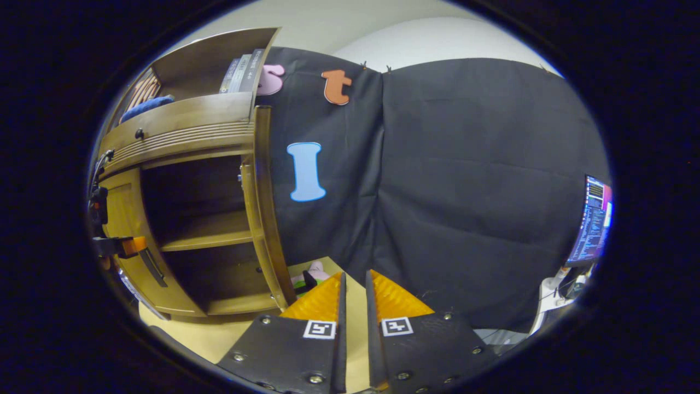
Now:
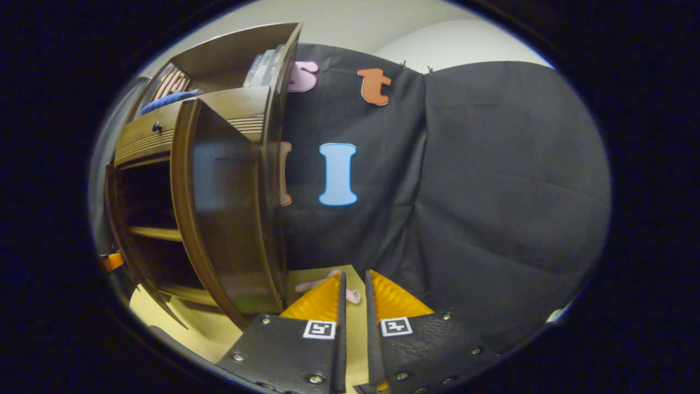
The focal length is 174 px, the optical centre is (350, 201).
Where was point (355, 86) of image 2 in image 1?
[318, 87]
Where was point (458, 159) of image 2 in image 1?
[415, 150]
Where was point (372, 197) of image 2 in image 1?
[339, 190]
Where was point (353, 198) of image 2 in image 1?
[322, 192]
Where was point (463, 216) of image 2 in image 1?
[425, 200]
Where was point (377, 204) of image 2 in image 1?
[344, 196]
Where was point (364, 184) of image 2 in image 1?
[331, 178]
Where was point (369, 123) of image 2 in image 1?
[332, 122]
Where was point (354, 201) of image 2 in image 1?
[323, 195]
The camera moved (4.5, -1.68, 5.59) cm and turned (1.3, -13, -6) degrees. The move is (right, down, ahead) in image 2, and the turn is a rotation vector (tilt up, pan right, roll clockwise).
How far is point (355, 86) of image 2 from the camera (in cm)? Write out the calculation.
Match in image 1: (318, 87)
Lens distortion: too large to triangulate
Estimated depth ≈ 65.8 cm
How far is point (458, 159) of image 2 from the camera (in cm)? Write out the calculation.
Match in image 1: (415, 150)
Lens distortion: too large to triangulate
Estimated depth ≈ 63.8 cm
